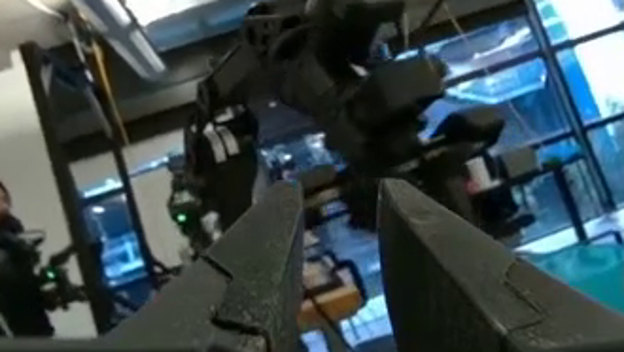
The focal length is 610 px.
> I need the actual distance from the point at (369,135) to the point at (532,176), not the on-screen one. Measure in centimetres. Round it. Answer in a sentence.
The estimated distance from the point at (532,176) to the point at (369,135) is 371 cm.
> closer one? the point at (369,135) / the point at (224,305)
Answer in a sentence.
In the depth comparison of the point at (369,135) and the point at (224,305), the closer one is the point at (224,305).
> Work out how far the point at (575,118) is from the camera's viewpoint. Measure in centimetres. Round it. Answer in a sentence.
Measured from the camera, the point at (575,118) is 441 cm away.
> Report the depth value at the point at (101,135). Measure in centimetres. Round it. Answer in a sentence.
From the lens, the point at (101,135) is about 403 cm away.
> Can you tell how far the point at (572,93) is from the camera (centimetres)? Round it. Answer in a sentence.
The range from the camera to the point at (572,93) is 442 cm.
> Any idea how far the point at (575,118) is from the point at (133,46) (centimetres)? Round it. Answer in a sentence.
The estimated distance from the point at (133,46) to the point at (575,118) is 310 cm.
